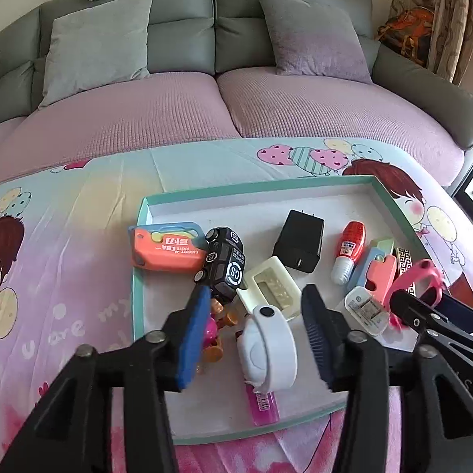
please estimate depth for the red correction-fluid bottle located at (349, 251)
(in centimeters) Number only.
22.6

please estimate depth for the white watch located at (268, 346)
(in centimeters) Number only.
13.8

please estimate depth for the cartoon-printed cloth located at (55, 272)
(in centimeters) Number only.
20.1

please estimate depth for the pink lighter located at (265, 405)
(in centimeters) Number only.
14.6

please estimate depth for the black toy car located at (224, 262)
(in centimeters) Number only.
19.1

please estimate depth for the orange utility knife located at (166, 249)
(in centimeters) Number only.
19.4

